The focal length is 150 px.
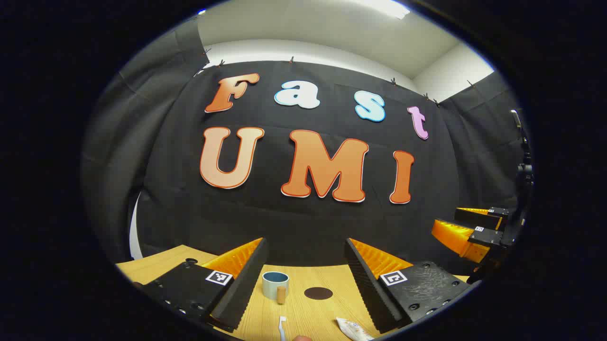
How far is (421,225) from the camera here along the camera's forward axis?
0.617 meters

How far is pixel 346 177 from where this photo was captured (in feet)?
2.058

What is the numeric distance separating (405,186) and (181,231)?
1.184 meters

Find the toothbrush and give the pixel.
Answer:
(282, 327)

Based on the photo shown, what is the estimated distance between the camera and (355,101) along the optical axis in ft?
2.237

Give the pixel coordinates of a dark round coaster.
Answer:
(318, 293)

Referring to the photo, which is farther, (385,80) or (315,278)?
(385,80)

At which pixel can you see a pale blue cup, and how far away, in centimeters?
(275, 284), 31.5 centimeters

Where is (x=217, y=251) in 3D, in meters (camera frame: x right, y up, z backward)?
(-0.416, -0.428, -0.558)

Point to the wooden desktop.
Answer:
(303, 312)

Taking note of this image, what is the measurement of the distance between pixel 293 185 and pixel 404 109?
814 millimetres

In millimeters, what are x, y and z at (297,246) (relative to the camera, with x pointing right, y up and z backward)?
(-25, -355, -587)

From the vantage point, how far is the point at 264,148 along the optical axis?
2.030 ft

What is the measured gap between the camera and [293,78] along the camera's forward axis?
68.8cm

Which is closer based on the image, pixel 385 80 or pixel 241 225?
pixel 241 225

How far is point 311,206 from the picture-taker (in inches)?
23.86

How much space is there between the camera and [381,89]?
716 mm

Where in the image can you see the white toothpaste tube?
[353,329]

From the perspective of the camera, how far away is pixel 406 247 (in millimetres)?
601

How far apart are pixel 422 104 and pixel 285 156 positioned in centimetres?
99.4

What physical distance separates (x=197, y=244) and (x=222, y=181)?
41.6 centimetres
